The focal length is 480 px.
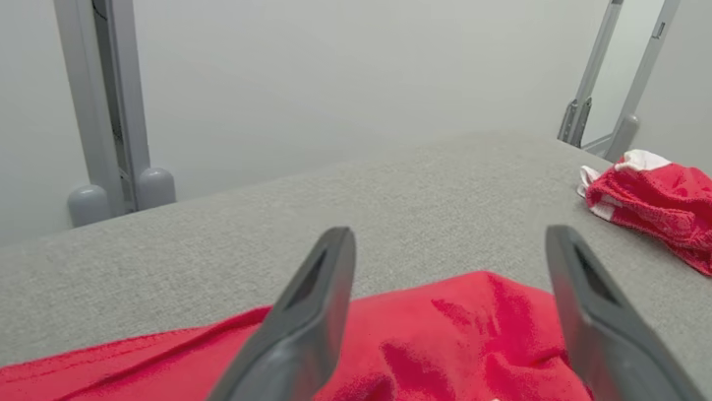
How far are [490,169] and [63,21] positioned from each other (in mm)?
433

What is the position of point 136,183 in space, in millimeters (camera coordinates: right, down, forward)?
(-260, -19, 646)

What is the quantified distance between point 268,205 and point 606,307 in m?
0.319

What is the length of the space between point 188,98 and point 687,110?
0.981 meters

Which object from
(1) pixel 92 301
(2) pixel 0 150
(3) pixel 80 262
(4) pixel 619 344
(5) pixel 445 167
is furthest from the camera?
(2) pixel 0 150

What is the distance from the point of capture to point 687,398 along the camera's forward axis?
0.179 ft

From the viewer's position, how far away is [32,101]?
21.12 inches

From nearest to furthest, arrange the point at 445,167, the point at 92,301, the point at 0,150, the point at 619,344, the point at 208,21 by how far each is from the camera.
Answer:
the point at 619,344
the point at 92,301
the point at 445,167
the point at 0,150
the point at 208,21

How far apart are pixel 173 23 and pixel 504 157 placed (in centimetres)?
39.1

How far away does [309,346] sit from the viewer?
7.7 centimetres

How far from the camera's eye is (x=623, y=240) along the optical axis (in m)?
0.359

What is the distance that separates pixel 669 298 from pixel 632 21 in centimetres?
106.5

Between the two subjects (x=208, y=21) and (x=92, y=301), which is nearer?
(x=92, y=301)

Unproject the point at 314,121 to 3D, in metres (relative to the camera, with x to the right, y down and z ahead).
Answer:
(-0.060, -0.118, 0.756)

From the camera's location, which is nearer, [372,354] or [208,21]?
[372,354]

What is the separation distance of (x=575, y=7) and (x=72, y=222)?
999mm

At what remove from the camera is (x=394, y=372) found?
142 millimetres

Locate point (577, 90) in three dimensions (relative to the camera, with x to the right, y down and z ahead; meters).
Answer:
(0.573, -0.291, 1.176)

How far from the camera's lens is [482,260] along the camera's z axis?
1.043 ft

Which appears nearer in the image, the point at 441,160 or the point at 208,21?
the point at 441,160

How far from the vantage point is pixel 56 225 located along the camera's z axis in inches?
23.94

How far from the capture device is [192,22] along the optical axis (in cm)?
58.9

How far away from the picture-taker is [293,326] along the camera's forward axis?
78 millimetres
